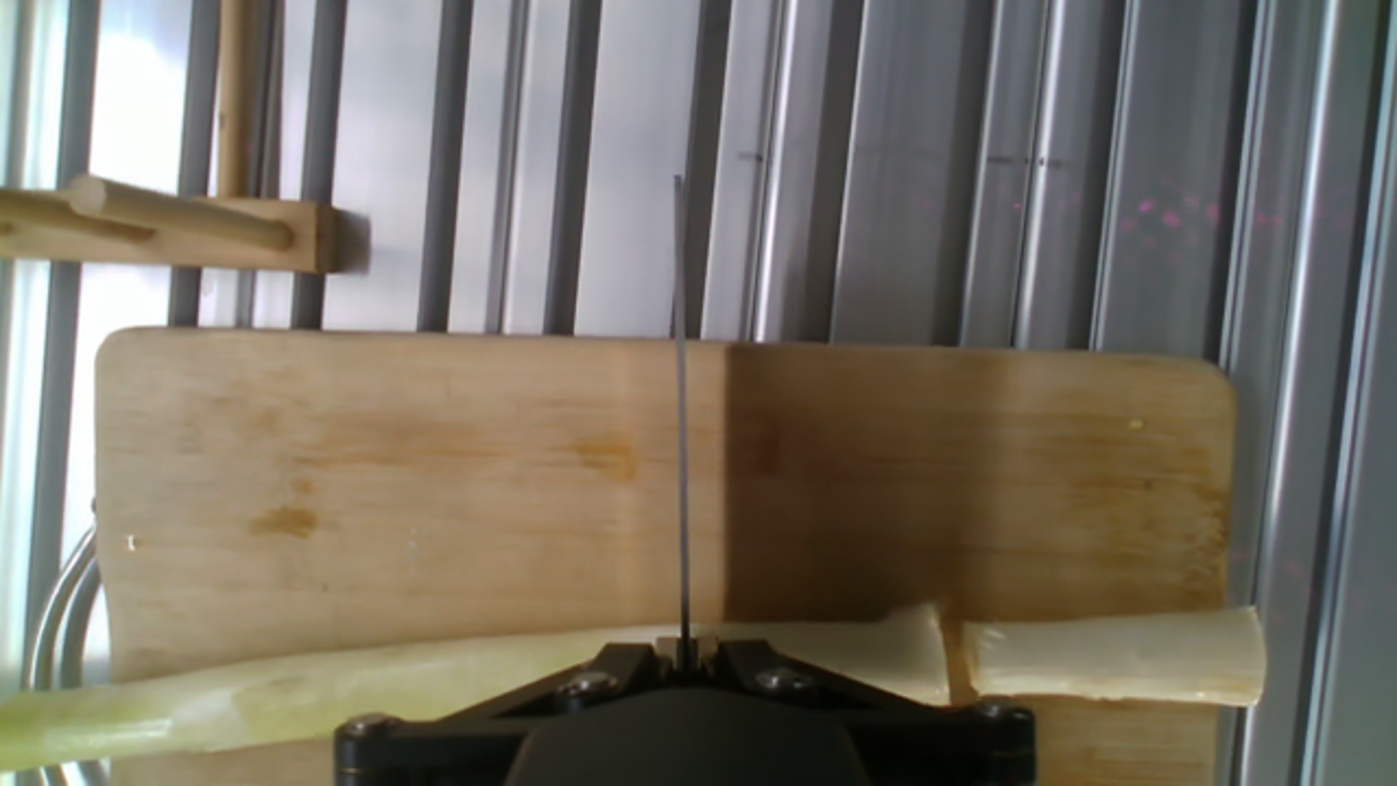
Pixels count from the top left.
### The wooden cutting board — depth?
11.7 inches

